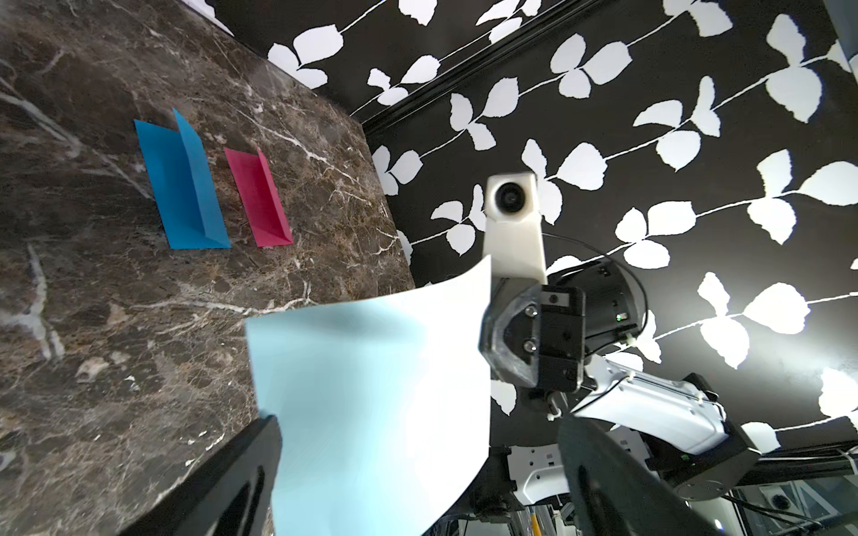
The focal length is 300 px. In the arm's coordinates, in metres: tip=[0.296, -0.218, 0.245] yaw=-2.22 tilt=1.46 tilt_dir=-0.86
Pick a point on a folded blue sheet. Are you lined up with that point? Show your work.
Folded blue sheet: pixel (186, 186)
Spot straight below the gripper: (61, 519)
Error right in the picture ~ -0.078 m, ignoring height (the point only appears right of the landing spot because of the viewpoint)
Error up in the picture ~ 0.232 m
Picture right, in the arm's axes = (cos(yaw), sin(yaw)) = (cos(-2.22), sin(-2.22)) = (-0.605, -0.797)
Picture up, in the arm's axes = (-sin(yaw), cos(yaw)) = (0.797, -0.605)
Move = error right * picture right + error up * picture up = -0.078 * (-0.605, -0.797) + 0.232 * (0.797, -0.605) = (0.232, -0.078) m
Target = tip + move = (0.296, -0.218) + (0.232, -0.078) = (0.528, -0.296) m
Length of the move = sqrt(0.232**2 + (-0.078)**2) = 0.245 m
Lined up (within 0.02 m)? 0.245 >= 0.02, so no
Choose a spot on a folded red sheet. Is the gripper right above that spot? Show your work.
Folded red sheet: pixel (260, 200)
Spot straight below the gripper: (61, 519)
Error right in the picture ~ -0.018 m, ignoring height (the point only appears right of the landing spot because of the viewpoint)
Error up in the picture ~ 0.298 m
Picture right, in the arm's axes = (cos(yaw), sin(yaw)) = (cos(-2.22), sin(-2.22)) = (-0.605, -0.797)
Picture up, in the arm's axes = (-sin(yaw), cos(yaw)) = (0.797, -0.605)
Move = error right * picture right + error up * picture up = -0.018 * (-0.605, -0.797) + 0.298 * (0.797, -0.605) = (0.248, -0.166) m
Target = tip + move = (0.296, -0.218) + (0.248, -0.166) = (0.544, -0.384) m
Length of the move = sqrt(0.248**2 + (-0.166)**2) = 0.298 m
Lined up (within 0.02 m)? 0.298 >= 0.02, so no
